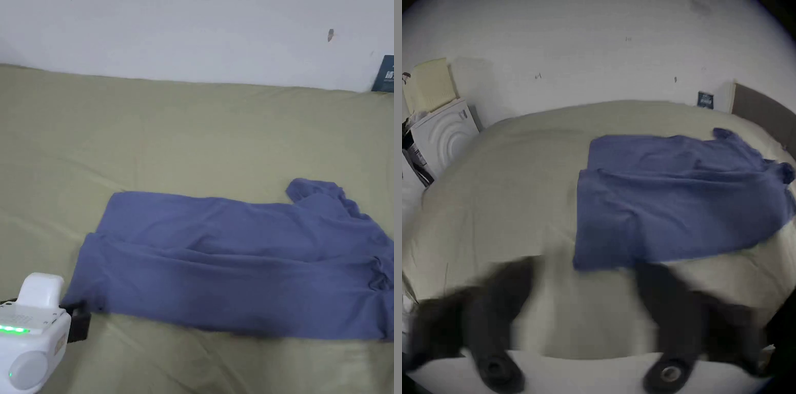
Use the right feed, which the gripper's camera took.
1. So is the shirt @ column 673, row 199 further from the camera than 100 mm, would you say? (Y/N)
Y.
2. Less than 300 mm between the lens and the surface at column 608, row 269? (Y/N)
Y.
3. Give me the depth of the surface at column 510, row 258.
165 mm.
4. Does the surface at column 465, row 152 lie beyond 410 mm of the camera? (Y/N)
Y.
